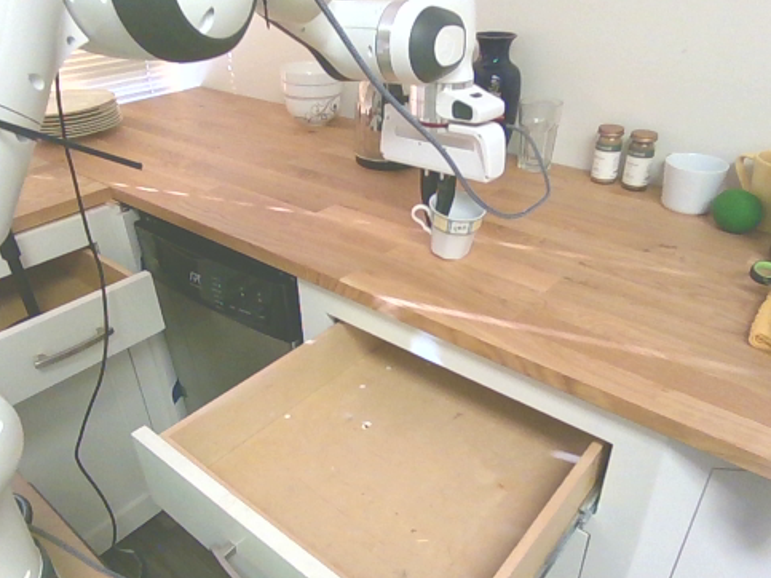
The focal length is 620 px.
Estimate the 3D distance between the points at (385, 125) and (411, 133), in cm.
4.7
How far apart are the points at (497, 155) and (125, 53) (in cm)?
51.6
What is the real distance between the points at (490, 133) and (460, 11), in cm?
15.1
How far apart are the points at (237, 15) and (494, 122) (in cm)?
49.2
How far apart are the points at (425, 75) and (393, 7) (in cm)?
8.5
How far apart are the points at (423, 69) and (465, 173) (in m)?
0.172
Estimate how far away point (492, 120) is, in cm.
83.2
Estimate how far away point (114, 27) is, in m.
0.402
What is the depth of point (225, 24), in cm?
40.1
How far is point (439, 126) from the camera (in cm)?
84.9
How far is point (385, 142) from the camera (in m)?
0.936
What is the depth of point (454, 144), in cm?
85.6
